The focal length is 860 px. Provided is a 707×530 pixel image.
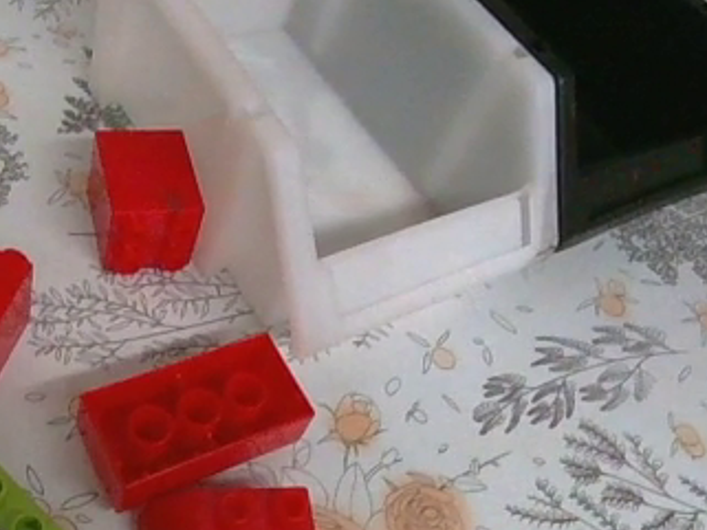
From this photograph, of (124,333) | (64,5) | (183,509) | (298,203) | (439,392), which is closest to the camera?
(183,509)

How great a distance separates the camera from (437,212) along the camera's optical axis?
0.366 metres

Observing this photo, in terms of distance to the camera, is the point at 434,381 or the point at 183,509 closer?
the point at 183,509

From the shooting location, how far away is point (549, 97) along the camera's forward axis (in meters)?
0.314

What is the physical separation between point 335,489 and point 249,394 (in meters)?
0.043

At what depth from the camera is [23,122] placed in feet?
1.065

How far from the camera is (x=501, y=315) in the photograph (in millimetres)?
344

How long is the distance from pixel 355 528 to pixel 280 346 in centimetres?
6.8

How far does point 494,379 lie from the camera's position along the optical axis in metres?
0.323

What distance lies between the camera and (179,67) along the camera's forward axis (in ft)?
0.935

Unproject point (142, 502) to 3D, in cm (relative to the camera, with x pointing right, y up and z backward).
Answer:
(-6.1, -6.8, -24.0)

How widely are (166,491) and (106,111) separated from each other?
170mm

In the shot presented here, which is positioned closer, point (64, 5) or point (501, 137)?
point (501, 137)

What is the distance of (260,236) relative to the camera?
0.270 m

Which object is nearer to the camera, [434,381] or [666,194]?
[434,381]

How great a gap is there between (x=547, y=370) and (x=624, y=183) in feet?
0.275

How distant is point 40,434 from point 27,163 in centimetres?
11.2

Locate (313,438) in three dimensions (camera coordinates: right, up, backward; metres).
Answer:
(-0.013, -0.057, -0.282)

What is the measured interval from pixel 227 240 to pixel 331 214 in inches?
2.54

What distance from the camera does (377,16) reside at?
0.362 m

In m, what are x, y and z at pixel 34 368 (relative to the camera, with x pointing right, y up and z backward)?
(-0.101, -0.033, -0.263)

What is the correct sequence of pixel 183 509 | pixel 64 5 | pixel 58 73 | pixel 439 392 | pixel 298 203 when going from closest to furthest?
pixel 183 509 < pixel 298 203 < pixel 439 392 < pixel 58 73 < pixel 64 5

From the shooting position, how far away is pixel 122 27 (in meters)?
0.313
